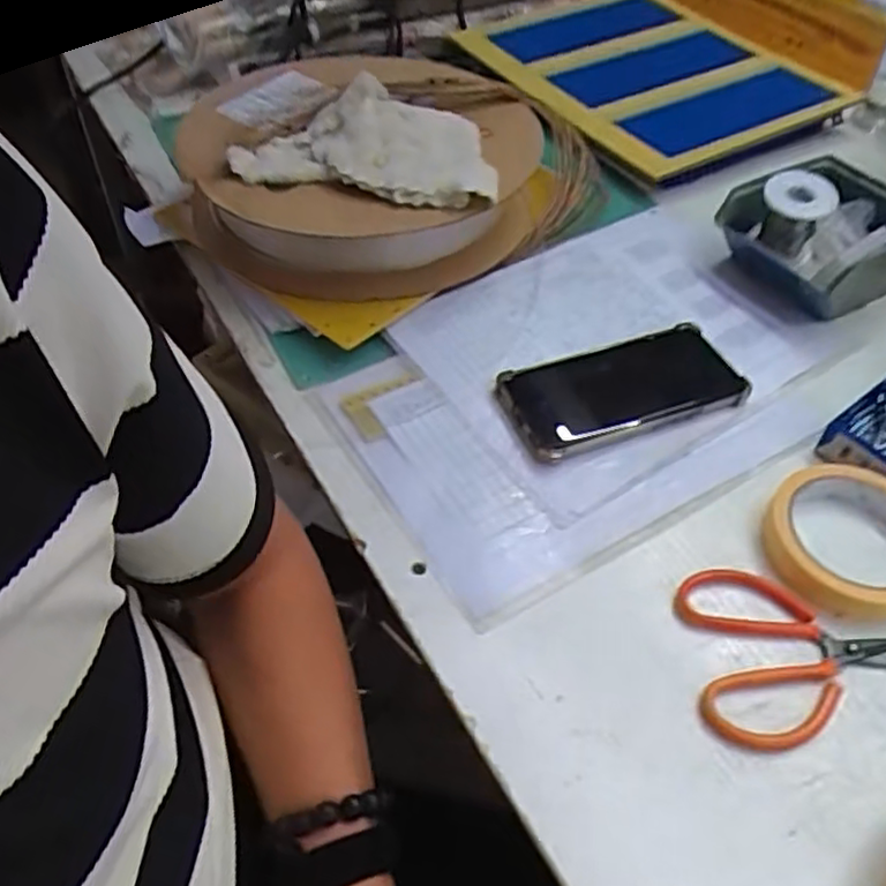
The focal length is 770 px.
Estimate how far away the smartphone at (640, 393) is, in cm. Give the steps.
Opposite edges: (512, 424), (724, 359)
Physical size parallel to the image plane ≈ 15.7 cm
Size in the image = √((724 − 512)² + (424 − 359)²) = 222 px
Distance = focal length × physical size / size in the image = 770 × 15.7 / 222 = 54.5 cm
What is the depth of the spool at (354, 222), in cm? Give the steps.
Opposite edges: (174, 154), (542, 154)
Physical size parallel to the image plane ≈ 32.4 cm
Size in the image = 542 − 174 = 368 px
Distance = focal length × physical size / size in the image = 770 × 32.4 / 368 = 67.8 cm
